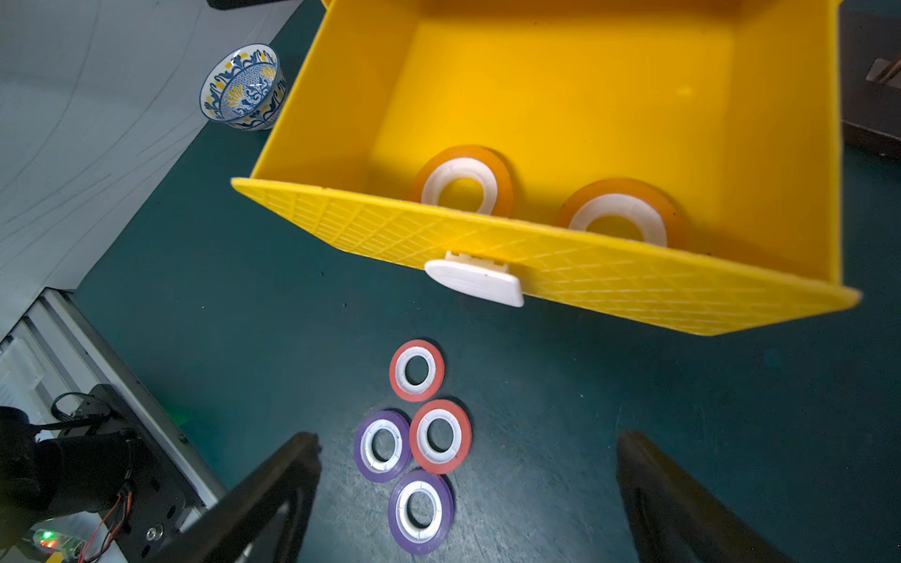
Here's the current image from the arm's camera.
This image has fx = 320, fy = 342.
| TCP move to the pulled-out yellow drawer at [585, 272] (L/R, U/D, F/B) (millimeters; positive means right and down and forward) | 51, -31, 54 |
